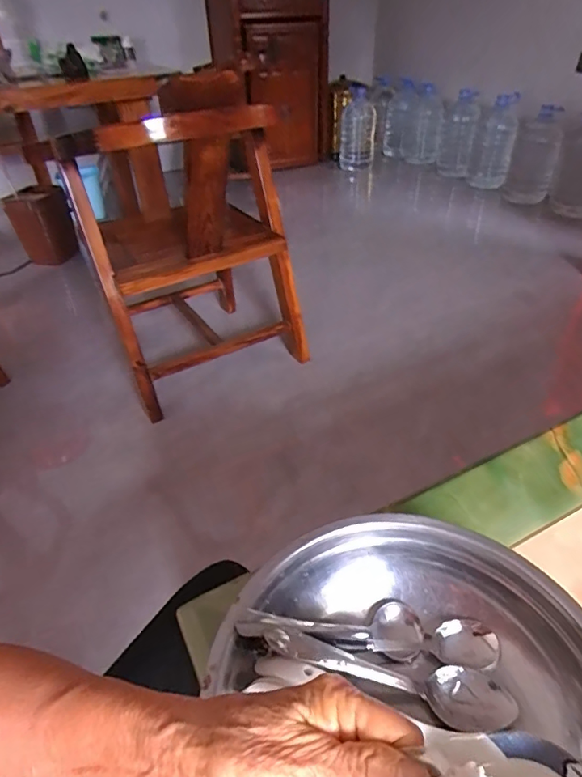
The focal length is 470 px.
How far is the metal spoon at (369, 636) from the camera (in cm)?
35.9
